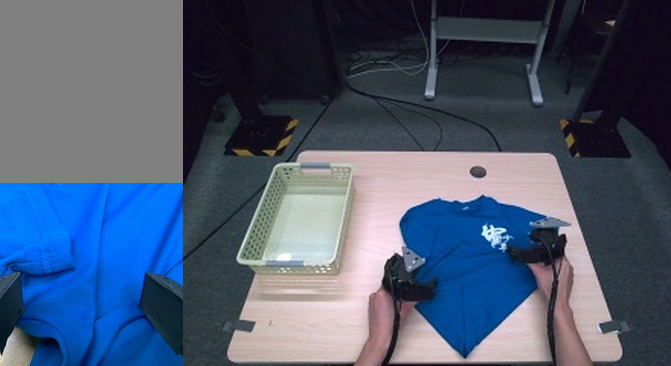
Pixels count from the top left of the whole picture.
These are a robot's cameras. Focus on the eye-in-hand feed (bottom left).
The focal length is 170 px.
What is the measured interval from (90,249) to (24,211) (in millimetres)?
66

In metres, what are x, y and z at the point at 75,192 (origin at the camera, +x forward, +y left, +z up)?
(0.166, 0.017, 0.083)

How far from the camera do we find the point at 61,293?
0.115m

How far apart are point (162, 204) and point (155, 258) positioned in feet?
0.202

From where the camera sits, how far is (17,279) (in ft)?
0.279

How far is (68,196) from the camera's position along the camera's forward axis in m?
0.165

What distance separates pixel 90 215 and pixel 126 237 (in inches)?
1.56

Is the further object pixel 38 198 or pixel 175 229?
pixel 175 229

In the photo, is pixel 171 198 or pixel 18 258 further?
pixel 171 198

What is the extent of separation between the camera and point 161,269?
6.44 inches

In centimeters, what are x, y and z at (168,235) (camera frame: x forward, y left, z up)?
(17.8, -7.5, 3.9)

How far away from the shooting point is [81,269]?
0.429 feet

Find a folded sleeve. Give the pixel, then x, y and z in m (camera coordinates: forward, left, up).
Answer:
(52, 255), at (0.113, 0.027, 0.013)

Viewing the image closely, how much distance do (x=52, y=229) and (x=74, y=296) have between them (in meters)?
0.054

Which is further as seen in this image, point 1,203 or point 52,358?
point 1,203

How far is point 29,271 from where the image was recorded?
0.110m

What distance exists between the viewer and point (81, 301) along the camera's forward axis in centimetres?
11.8

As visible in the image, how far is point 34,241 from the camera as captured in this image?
11.4 cm
